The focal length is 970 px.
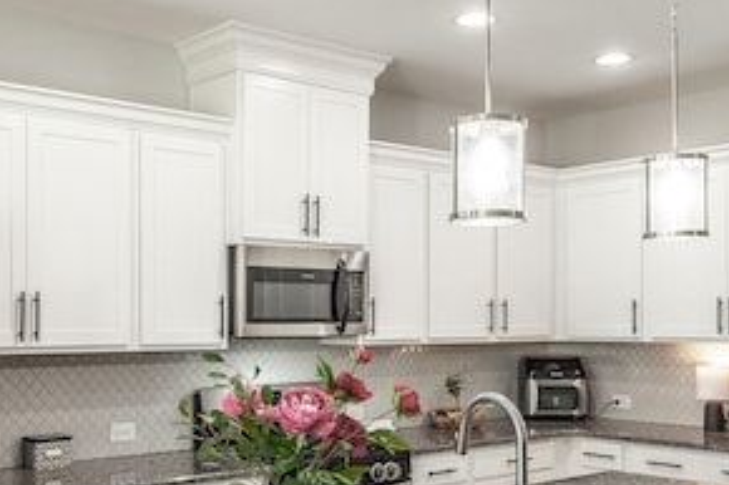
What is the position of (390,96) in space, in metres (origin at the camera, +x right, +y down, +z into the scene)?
(0.14, -0.79, 5.41)

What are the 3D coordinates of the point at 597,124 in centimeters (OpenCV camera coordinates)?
(138, -69, 599)

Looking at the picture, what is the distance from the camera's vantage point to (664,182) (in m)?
2.76

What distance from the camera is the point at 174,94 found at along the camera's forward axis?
4.42m

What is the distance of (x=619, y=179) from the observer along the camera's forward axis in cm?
543

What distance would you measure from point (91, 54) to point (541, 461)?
302cm

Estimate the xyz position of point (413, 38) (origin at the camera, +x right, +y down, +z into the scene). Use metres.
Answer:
(0.21, -0.89, 4.41)

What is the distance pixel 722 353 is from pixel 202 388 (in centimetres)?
278

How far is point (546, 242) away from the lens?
5.67m

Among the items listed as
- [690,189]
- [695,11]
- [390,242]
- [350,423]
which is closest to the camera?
[350,423]

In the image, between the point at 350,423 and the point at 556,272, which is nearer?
the point at 350,423

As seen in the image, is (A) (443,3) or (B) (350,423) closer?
(B) (350,423)

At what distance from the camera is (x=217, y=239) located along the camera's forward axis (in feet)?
13.6

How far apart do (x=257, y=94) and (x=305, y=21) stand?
1.25 ft

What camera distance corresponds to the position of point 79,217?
12.2 ft

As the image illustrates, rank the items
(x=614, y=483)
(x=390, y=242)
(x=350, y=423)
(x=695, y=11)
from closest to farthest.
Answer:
1. (x=350, y=423)
2. (x=614, y=483)
3. (x=695, y=11)
4. (x=390, y=242)

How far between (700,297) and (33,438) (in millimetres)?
3289

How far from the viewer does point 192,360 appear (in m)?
4.41

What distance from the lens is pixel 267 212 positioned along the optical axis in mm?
4268

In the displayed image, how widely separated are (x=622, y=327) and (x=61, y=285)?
307cm

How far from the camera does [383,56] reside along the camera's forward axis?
15.3 feet

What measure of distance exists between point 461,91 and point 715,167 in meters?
1.38

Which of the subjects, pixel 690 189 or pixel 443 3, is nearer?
pixel 690 189
